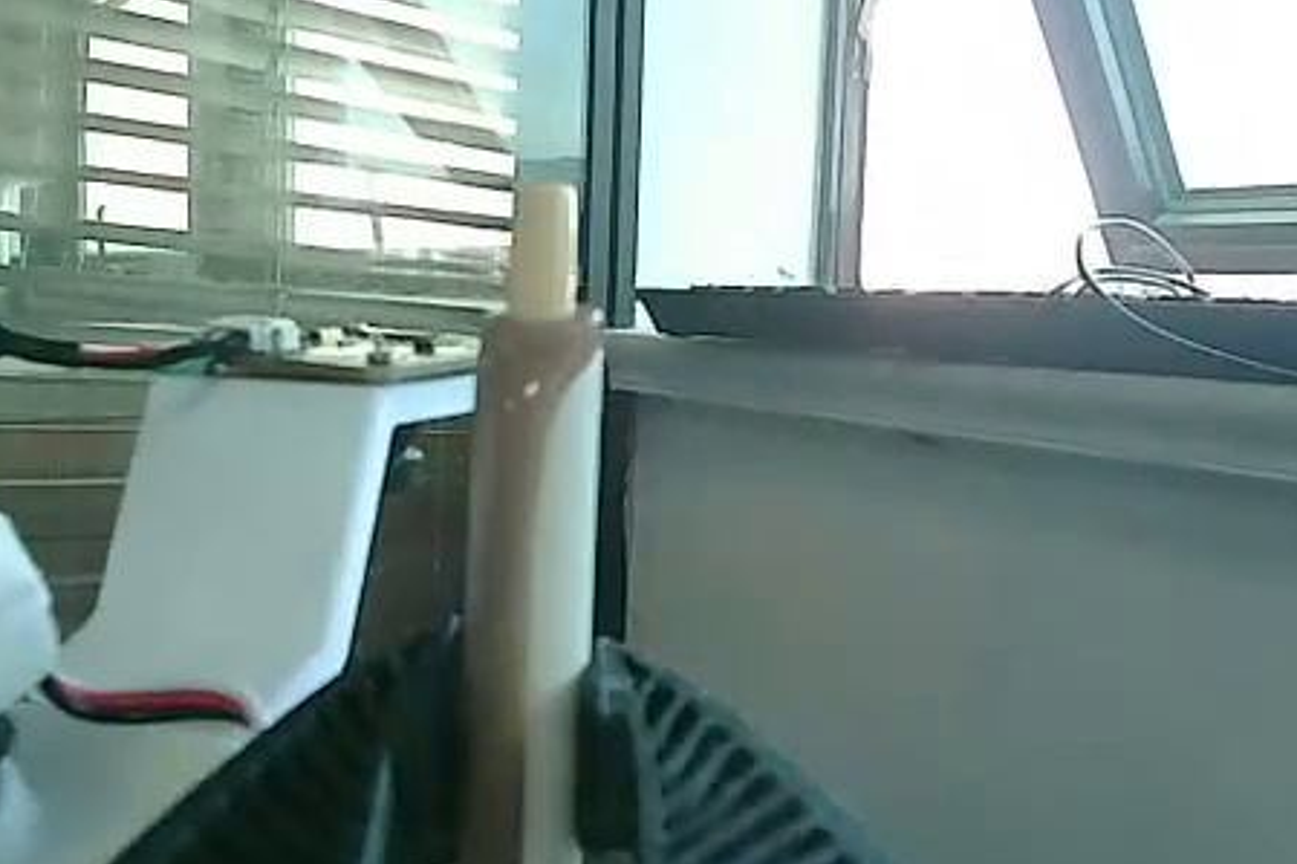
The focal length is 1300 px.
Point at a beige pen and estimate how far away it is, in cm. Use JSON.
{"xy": [541, 356], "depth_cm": 12.0}
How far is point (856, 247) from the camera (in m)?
0.814
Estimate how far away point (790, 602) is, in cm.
61.3
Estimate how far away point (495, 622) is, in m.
0.121
